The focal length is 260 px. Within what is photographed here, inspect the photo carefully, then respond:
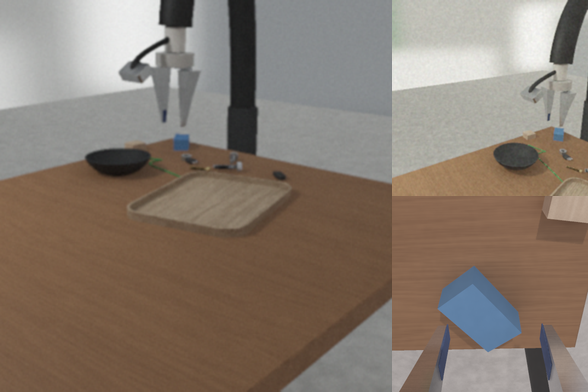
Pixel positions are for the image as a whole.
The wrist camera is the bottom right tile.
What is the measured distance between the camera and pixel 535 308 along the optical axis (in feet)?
0.696

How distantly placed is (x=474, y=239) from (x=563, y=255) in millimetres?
65

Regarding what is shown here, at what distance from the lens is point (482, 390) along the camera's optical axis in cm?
146.7

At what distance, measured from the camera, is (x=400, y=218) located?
0.554ft

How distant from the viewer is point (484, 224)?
0.563 feet

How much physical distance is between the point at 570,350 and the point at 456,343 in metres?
1.171

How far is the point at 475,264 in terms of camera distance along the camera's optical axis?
0.619ft

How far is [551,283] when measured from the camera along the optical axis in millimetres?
198

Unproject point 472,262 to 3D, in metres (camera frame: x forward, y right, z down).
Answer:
(0.187, -0.012, -0.023)

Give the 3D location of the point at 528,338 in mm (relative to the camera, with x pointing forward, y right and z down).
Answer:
(231, 34, 40)

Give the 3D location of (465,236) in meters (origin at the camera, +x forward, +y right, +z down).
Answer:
(0.176, -0.017, -0.039)

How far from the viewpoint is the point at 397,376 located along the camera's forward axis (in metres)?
1.392

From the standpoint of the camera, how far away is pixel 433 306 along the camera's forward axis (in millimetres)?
210

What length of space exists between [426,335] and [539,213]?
139 millimetres

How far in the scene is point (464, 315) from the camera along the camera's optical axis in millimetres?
183
